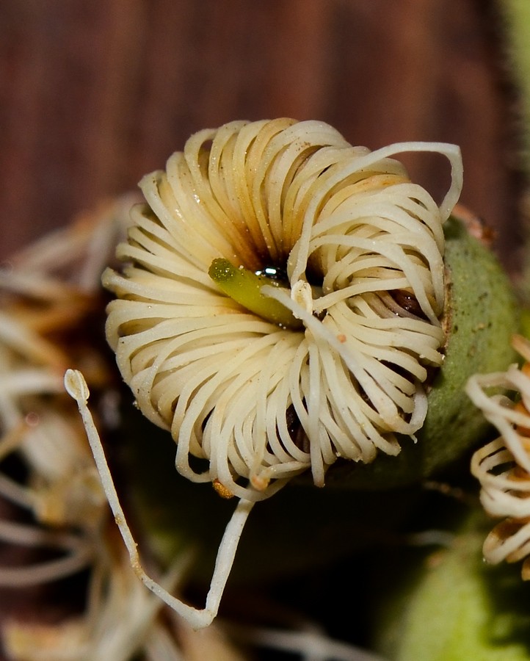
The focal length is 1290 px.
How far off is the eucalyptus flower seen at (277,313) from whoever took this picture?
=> approx. 3.4 centimeters
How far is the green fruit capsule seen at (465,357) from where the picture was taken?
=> approx. 3.5 centimeters
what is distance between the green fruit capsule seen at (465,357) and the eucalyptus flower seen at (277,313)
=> approx. 0.5 centimeters
